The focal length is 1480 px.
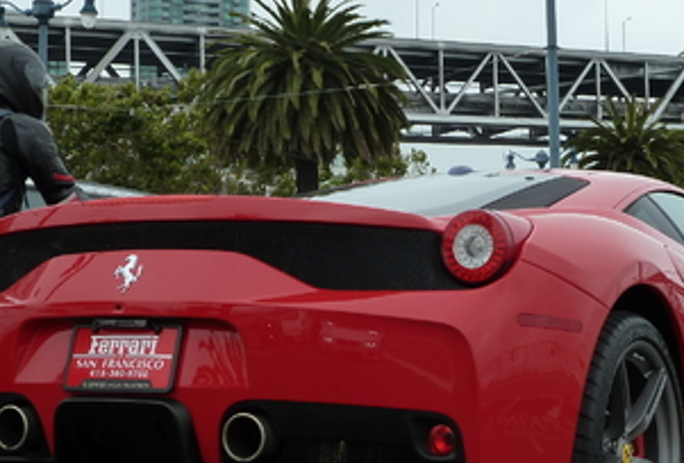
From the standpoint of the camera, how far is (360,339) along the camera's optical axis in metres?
3.51

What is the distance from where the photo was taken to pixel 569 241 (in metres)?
3.82

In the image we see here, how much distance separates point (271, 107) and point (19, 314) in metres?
32.2

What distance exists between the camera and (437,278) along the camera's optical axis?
3.59 m

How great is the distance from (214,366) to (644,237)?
137 cm

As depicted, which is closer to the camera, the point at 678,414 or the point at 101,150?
the point at 678,414

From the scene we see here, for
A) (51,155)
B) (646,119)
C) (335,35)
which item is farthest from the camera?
(646,119)

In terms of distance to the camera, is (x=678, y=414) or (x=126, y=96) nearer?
(x=678, y=414)

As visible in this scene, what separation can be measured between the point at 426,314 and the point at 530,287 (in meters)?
0.29

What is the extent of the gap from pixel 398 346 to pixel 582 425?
543 mm

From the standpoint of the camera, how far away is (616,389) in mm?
3956

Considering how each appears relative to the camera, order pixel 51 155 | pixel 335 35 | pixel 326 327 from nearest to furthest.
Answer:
pixel 326 327 → pixel 51 155 → pixel 335 35

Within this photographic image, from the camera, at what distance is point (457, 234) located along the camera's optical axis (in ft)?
11.8

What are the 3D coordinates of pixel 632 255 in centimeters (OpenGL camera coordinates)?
(80, -7, -404)

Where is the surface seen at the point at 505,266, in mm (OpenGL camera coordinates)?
(399, -86, -3586)

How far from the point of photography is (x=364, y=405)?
3510mm

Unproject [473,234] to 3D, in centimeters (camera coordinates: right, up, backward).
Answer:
(32, -1, -359)

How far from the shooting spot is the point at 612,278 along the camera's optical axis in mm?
3876

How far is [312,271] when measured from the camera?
12.0 ft

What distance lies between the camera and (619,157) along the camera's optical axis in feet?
143

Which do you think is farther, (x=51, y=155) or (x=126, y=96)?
(x=126, y=96)

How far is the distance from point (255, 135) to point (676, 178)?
14018mm

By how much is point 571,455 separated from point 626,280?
552mm
